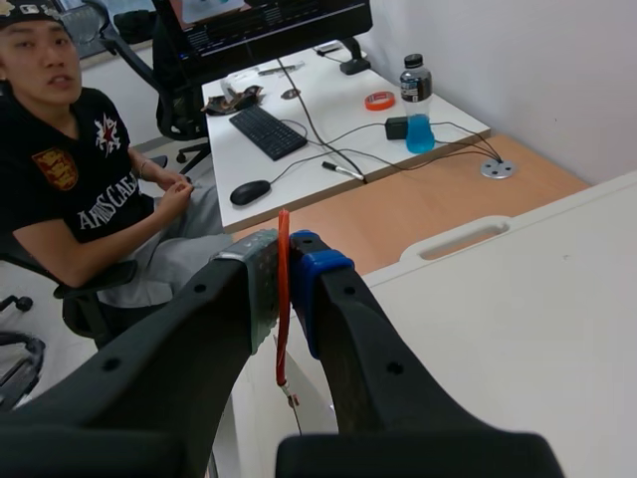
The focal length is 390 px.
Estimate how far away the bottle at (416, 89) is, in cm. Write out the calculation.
Real size ≈ 22.1 cm
Opposite edges: (414, 55), (422, 152)
Size in pixels = √((422 − 414)² + (152 − 55)²) = 97 px
Depth = focal length × real size / size in pixels = 390 × 22.1 / 97 = 88.9 cm
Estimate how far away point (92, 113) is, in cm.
105.0
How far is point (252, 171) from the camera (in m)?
1.07
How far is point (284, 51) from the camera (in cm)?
119.7
